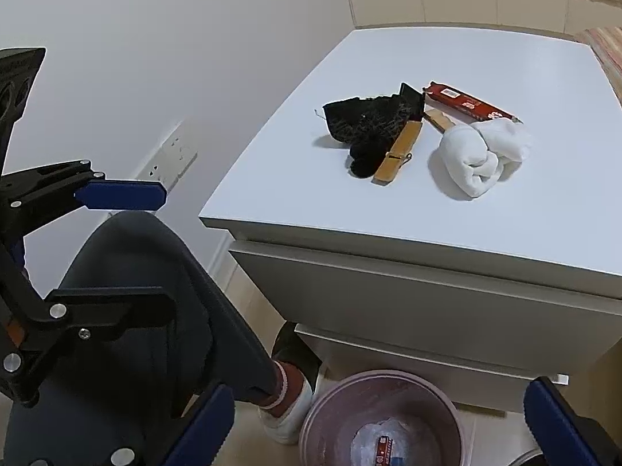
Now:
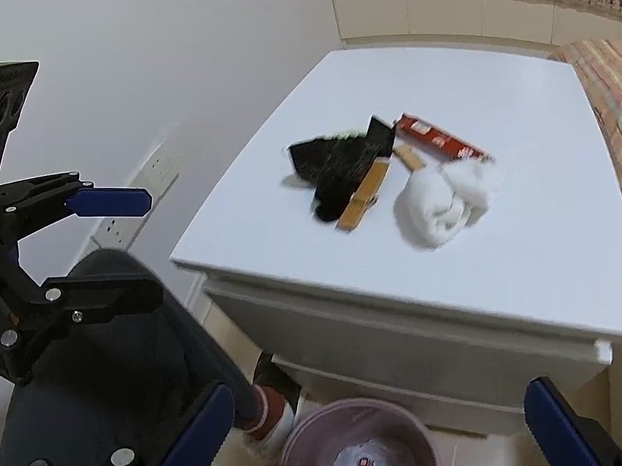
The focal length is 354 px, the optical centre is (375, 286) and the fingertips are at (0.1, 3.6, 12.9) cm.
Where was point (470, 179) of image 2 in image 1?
[504, 135]
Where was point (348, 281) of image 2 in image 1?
[385, 230]
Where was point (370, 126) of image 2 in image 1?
[401, 90]
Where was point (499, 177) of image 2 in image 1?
[530, 136]
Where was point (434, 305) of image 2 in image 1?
[472, 249]
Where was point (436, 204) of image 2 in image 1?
[471, 156]
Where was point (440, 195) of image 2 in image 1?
[476, 148]
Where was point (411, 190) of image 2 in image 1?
[446, 145]
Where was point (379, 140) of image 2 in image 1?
[410, 103]
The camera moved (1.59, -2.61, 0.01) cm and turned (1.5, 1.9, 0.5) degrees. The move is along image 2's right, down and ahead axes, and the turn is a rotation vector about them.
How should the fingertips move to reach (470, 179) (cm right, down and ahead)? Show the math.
In image 1: (504, 135)
Lens distortion: too large to triangulate
Estimated depth ≈ 20.8 cm
Right of the camera ≈ 5.9 cm
Down from the camera ≈ -6.6 cm
From the fingertips = (right, down, depth) - fingertips = (5.9, -6.6, 20.8) - (0.1, 3.6, 12.9) = (5.8, -10.2, 7.9) cm
Between the fingers? no
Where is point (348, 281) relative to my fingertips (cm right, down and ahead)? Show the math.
In image 1: (385, 230)
Lens distortion: small
With the camera's turn undone = (385, 230) rotated by (-1.5, -1.9, -0.5) degrees = (373, 239)
Disparity in y = 239 - 281 = -42 px
Pixels from centre = 239 - 286 = -47 px
Depth = (focal length × move down - pixels from centre × move ahead) / disparity = (354 × (-2.61) - (-47) × 0.01) / (-42) = (-923.94 - (-0.47)) / (-42) = -923.47 / (-42) = 22.0 cm
Right of the camera = (x - centre x) × depth / focal length = (348 - 375) × 22.0 / 354 = -1.7 cm
Down from the camera = (y - centre y) × depth / focal length = (281 - 286) × 22.0 / 354 = -0.3 cm
From the fingertips = (right, down, depth) - fingertips = (-1.7, -0.3, 22.0) - (0.1, 3.6, 12.9) = (-1.8, -3.9, 9.1) cm
Between the fingers? no
